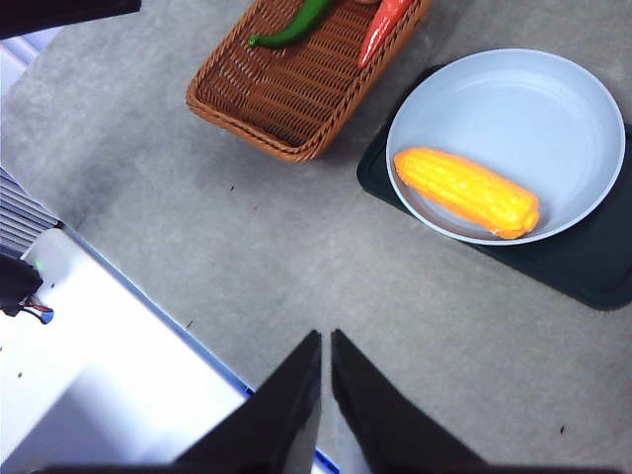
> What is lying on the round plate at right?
A yellow ear of corn
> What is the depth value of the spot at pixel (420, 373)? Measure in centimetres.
38.0 centimetres.
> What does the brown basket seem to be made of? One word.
Wicker
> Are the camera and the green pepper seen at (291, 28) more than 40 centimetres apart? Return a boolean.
True
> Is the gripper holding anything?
No, the gripper does not appear to be holding anything.
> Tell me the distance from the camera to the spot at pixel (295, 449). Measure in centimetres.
7.9 centimetres.
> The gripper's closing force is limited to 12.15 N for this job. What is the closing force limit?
The closing force limit is 12.15 N.
